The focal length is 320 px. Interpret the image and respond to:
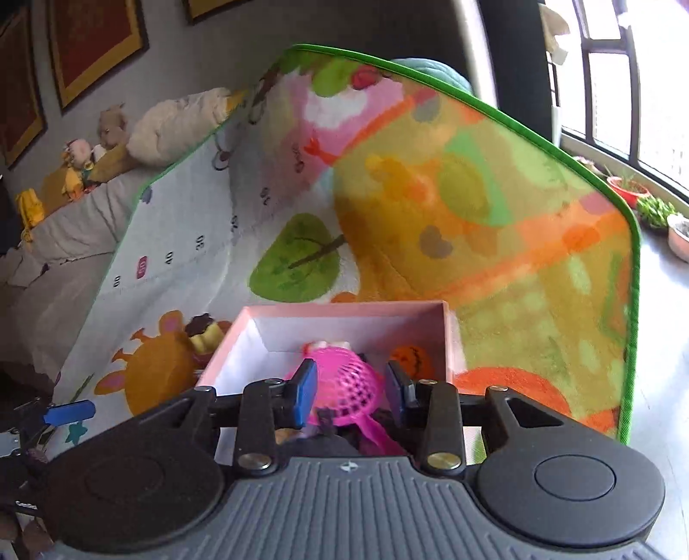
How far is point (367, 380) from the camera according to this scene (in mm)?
236

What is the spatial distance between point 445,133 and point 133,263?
74.5 centimetres

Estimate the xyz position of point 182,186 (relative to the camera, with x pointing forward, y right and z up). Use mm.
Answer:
(660, -394, 244)

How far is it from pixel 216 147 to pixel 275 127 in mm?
241

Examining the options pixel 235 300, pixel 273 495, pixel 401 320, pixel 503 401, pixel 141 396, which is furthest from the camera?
pixel 235 300

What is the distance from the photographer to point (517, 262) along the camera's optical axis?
295mm

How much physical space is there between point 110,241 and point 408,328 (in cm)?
144.6

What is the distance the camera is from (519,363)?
26.0 centimetres

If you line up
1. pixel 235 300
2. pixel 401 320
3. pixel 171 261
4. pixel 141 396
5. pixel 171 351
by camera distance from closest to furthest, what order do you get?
pixel 401 320, pixel 141 396, pixel 171 351, pixel 235 300, pixel 171 261

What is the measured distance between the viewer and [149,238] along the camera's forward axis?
675 mm

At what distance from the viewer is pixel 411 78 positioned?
30.0cm

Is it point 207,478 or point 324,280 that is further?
point 324,280

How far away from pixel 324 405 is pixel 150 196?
778mm

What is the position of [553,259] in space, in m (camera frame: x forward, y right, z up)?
(0.272, 0.204, 0.031)

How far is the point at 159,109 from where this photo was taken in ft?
2.891

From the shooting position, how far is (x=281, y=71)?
1.474ft

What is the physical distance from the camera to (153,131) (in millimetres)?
847

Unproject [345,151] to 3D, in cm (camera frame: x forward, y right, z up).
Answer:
(37.0, -0.5, 16.9)

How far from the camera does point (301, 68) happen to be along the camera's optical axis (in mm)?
411

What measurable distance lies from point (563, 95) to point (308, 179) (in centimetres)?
320.2

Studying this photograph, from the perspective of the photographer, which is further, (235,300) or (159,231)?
(159,231)

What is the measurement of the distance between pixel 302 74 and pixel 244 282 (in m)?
0.340

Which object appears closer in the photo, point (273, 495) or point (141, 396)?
point (273, 495)
